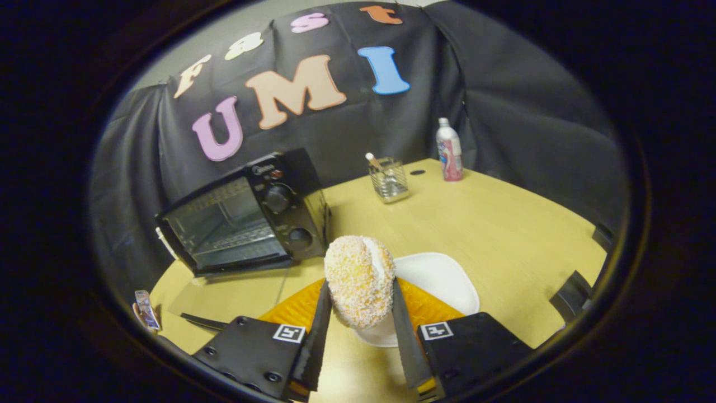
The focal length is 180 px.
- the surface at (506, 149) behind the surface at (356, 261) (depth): 45 cm
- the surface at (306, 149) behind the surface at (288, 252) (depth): 39 cm
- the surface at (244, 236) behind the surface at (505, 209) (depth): 6 cm
